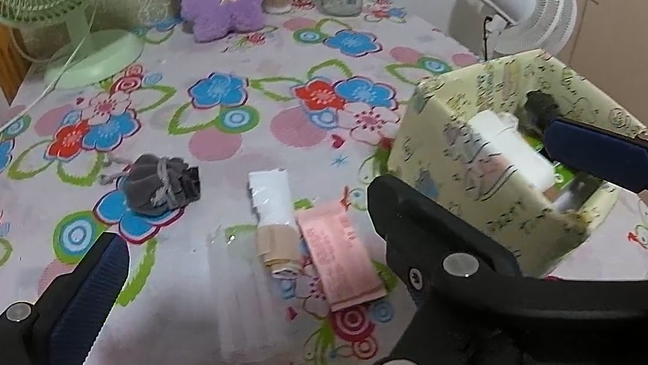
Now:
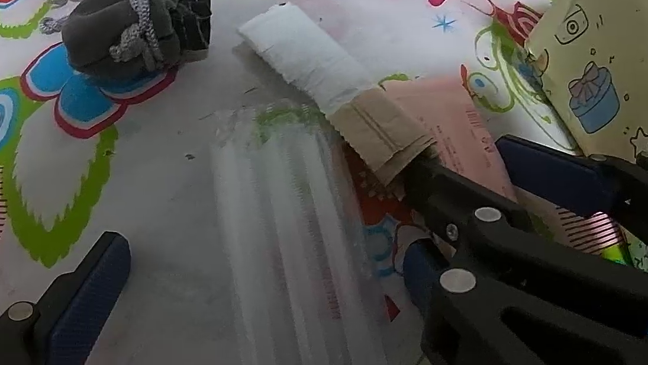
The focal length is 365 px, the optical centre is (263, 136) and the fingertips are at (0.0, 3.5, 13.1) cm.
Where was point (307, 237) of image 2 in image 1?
[250, 283]
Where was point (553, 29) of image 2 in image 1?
[399, 153]
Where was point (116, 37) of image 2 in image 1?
[152, 193]
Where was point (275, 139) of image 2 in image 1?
[237, 240]
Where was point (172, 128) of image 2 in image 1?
[185, 238]
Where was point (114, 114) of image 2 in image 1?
[153, 231]
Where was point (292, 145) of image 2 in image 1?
[245, 242]
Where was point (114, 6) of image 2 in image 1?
[150, 177]
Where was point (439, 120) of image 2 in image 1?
[322, 227]
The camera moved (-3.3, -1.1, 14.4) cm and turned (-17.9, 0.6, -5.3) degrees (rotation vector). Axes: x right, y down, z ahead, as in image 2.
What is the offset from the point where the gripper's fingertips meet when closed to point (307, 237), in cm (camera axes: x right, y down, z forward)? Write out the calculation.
Match in image 1: (250, 283)
Lens distortion: too large to triangulate
Estimated depth ≈ 11.9 cm
Right of the camera = (x - centre x) · depth / focal length = (307 - 263) · 11.9 / 365 = 1.4 cm
Down from the camera = (y - centre y) · depth / focal length = (237 - 136) · 11.9 / 365 = 3.3 cm
From the fingertips = (right, down, depth) - fingertips = (1.4, 3.3, 11.9) - (0.0, 3.5, 13.1) = (1.4, -0.2, -1.2) cm
Would the fingertips close on that exact spot? yes
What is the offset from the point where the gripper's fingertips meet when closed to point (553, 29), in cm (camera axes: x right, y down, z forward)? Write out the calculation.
Match in image 1: (399, 153)
Lens distortion: too large to triangulate
Estimated depth ≈ 13.0 cm
Right of the camera ≈ 14.1 cm
Down from the camera ≈ -5.2 cm
From the fingertips = (right, down, depth) - fingertips = (14.1, -5.2, 13.0) - (0.0, 3.5, 13.1) = (14.1, -8.7, -0.1) cm
Would the fingertips close on that exact spot? no
